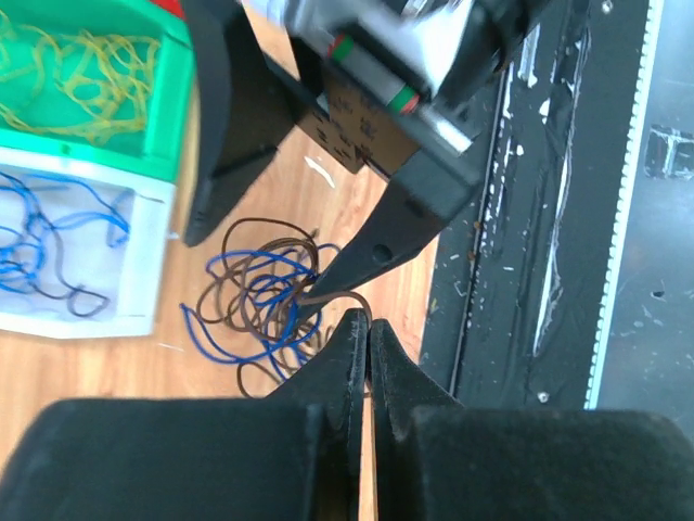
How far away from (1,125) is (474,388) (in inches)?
17.65

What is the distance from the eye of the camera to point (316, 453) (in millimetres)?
39

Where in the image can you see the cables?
(264,303)

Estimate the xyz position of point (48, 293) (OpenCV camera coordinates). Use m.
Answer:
(-0.239, 0.027, 0.384)

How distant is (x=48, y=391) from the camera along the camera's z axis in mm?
401

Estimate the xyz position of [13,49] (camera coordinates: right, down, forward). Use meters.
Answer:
(-0.269, -0.170, 0.390)

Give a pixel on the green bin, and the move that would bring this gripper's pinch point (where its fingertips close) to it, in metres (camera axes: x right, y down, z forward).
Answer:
(50, 117), offset (-0.249, -0.137, 0.244)

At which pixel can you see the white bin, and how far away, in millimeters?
(157, 266), 371 millimeters

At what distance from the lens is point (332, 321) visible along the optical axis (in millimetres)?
404

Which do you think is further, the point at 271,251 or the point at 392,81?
the point at 271,251

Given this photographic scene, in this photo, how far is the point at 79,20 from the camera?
365 millimetres

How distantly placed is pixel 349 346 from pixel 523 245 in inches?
13.27

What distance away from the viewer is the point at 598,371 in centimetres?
40.7

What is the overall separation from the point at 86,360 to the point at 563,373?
1.352ft

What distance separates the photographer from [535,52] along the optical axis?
0.407 m

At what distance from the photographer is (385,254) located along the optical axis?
17.0cm

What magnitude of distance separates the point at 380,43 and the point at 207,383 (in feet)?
1.126

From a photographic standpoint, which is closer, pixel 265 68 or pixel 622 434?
pixel 622 434

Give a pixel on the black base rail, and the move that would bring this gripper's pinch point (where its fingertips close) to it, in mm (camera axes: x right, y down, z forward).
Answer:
[510,217], offset (138, -58, 259)

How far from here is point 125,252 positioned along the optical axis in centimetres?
35.8
